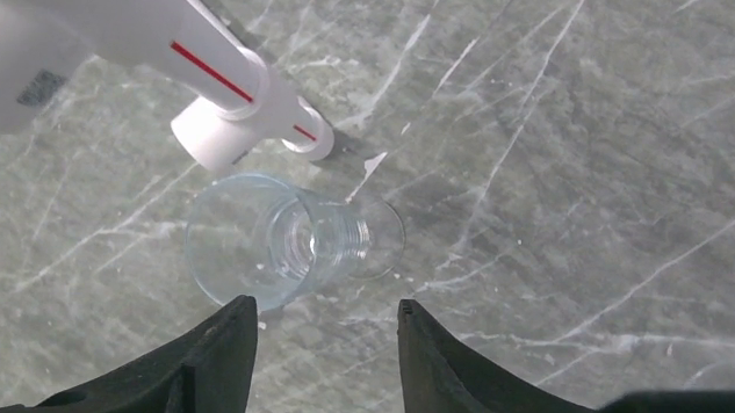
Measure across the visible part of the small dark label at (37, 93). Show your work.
Actual size ≈ 1.0 cm
Edge pixels: (27, 106), (54, 74)
Apparent size = √((54 - 27)² + (106 - 74)²) = 42 px
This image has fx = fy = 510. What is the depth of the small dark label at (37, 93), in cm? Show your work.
Distance from the camera = focal length × actual size / apparent size = 510 × 1.0 / 42 = 12.1 cm
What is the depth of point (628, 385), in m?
0.373
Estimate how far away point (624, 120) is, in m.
0.370
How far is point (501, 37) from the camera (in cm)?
38.5
